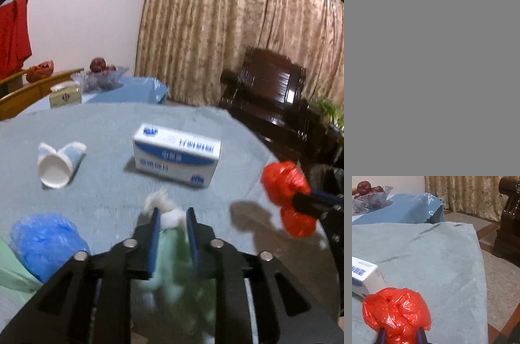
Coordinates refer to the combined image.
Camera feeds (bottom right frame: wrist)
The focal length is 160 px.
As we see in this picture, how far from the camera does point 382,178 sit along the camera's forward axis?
1.857 m

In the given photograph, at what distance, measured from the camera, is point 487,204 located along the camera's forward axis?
1980 millimetres

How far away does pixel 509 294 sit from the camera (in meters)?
0.925

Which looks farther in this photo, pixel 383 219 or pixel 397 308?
pixel 383 219

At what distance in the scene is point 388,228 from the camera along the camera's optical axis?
18.30 inches

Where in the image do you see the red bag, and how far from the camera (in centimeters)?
(398, 319), 11.2 centimeters

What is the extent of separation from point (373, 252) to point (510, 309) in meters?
0.794

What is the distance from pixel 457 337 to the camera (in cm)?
15.8

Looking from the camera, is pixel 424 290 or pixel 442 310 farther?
pixel 424 290

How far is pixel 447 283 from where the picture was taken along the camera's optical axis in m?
0.246

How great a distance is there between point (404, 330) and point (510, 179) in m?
1.250

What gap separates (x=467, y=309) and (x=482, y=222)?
76.50 inches

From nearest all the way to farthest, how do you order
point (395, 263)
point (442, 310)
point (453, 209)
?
1. point (442, 310)
2. point (395, 263)
3. point (453, 209)

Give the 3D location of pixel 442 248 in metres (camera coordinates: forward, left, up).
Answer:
(0.340, -0.015, 0.024)

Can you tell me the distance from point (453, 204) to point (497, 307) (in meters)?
1.779

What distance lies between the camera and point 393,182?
201.5 centimetres

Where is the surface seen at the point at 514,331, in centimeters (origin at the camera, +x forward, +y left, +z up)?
(15.4, -9.2, -7.3)

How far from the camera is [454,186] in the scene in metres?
2.135
